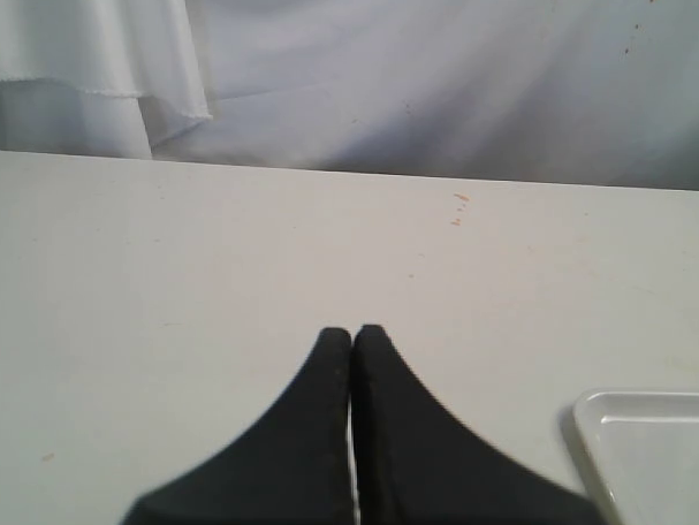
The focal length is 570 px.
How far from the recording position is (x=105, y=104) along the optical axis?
756mm

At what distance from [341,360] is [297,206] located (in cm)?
52.1

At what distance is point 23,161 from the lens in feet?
2.297

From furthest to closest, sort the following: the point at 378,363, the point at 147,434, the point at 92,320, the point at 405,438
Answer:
the point at 92,320 → the point at 147,434 → the point at 378,363 → the point at 405,438

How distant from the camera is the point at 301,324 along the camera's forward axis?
17.46 inches

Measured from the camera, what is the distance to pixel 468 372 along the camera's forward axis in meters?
0.403

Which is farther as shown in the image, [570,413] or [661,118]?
[661,118]

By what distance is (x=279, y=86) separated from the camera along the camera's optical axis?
0.796 metres

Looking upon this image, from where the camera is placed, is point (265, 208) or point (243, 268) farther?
point (265, 208)

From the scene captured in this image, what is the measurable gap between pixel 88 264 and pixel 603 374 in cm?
43.1

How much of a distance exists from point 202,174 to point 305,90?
0.210m

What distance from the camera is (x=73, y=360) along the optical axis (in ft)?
1.323

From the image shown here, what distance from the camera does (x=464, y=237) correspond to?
0.571m

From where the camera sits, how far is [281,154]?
2.783 ft

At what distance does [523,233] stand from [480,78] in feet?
0.950

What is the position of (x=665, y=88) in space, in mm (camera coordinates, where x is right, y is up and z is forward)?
(424, 235, 762)

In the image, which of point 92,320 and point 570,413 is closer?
point 570,413

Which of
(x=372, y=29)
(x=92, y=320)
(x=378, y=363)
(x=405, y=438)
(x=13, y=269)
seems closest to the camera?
(x=405, y=438)

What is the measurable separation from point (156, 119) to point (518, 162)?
0.535 meters

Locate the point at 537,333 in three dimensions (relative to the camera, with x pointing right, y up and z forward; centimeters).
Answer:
(14.5, -5.4, 44.3)

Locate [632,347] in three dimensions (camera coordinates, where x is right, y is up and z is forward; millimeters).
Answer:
(212, -63, 432)

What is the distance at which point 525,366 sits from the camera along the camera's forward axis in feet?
1.346

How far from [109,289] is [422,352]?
0.860 ft
